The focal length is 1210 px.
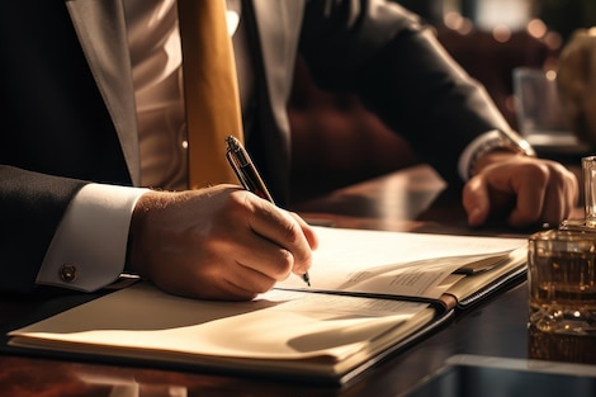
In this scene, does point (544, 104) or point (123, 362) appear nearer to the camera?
point (123, 362)

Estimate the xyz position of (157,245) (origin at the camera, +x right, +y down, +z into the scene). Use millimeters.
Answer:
(-128, 43, 1097)

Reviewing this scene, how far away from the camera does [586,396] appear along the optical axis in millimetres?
766

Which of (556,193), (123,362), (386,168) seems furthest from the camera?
(386,168)

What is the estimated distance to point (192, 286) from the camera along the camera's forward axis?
1058 millimetres

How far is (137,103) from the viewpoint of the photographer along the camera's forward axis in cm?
170

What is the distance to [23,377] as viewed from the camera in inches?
32.9

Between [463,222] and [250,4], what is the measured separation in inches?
20.2

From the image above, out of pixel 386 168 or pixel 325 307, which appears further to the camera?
pixel 386 168

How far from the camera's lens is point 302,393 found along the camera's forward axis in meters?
0.80

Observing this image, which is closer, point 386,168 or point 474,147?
point 474,147

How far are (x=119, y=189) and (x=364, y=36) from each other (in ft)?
3.59

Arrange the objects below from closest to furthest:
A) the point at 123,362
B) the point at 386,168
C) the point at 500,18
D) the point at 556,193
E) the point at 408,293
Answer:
the point at 123,362
the point at 408,293
the point at 556,193
the point at 386,168
the point at 500,18

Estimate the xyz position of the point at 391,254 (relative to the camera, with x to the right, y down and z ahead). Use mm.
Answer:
(97, 58, 1258)

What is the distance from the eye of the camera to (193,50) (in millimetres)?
1591

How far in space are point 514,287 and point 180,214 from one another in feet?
1.09

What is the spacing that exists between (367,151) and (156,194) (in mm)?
2202

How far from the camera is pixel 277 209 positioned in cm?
106

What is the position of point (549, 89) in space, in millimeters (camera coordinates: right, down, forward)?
(479, -208, 2310)

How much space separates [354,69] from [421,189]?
1.32 ft

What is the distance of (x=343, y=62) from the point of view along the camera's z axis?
7.29ft

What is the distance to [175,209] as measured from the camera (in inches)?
43.9

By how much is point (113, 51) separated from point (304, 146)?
1.79 meters
